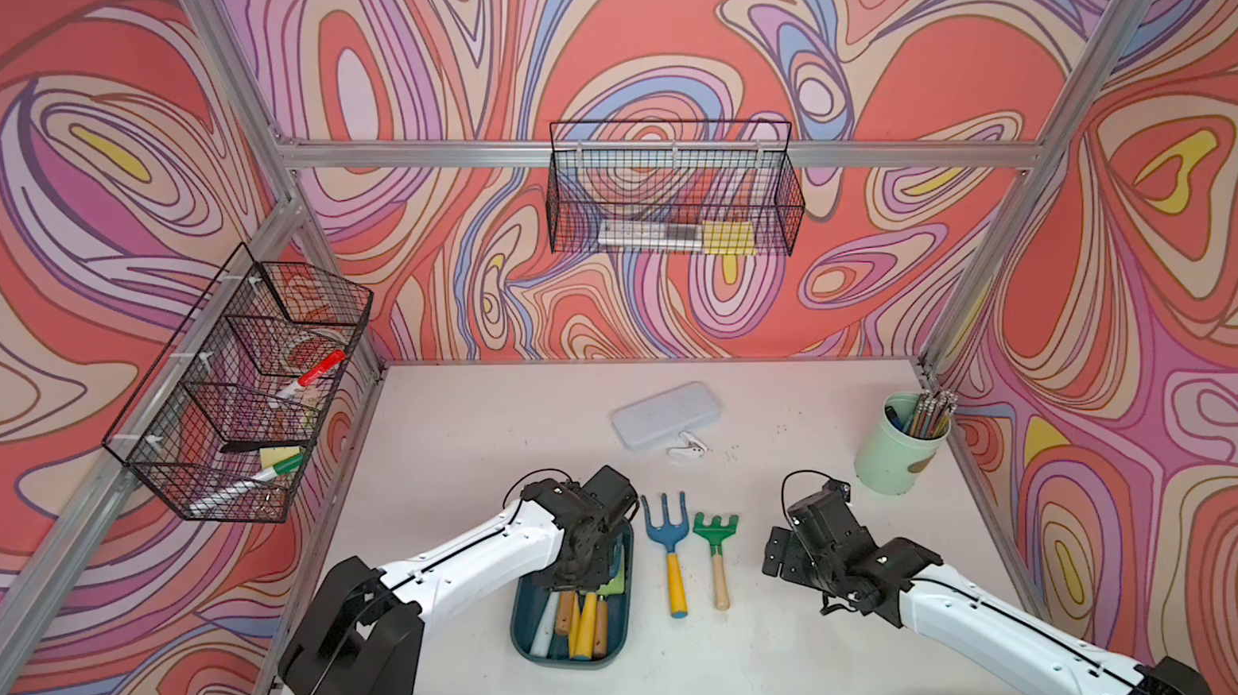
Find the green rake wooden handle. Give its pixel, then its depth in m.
(716, 533), 0.974 m
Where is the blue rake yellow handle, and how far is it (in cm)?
(673, 535), 97.2 cm
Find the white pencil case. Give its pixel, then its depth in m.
(658, 417), 1.121 m
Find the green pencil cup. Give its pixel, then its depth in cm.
(899, 444), 92.7 cm
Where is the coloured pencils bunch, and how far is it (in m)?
(935, 408), 0.914 m
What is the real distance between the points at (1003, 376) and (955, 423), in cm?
16.8
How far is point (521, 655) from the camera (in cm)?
79.4
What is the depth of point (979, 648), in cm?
51.4
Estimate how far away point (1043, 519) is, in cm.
94.1
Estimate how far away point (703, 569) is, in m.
0.94
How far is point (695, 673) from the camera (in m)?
0.84
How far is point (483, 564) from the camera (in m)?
0.52
